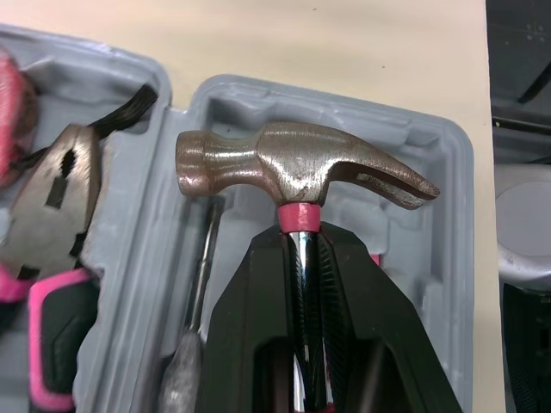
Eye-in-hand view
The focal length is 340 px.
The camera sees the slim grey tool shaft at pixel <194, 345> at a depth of 12.1 cm.
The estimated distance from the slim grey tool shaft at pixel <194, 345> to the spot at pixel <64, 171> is 8.3 cm.
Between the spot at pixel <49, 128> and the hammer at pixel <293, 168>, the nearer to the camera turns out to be the hammer at pixel <293, 168>.
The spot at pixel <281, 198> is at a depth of 9.4 cm.
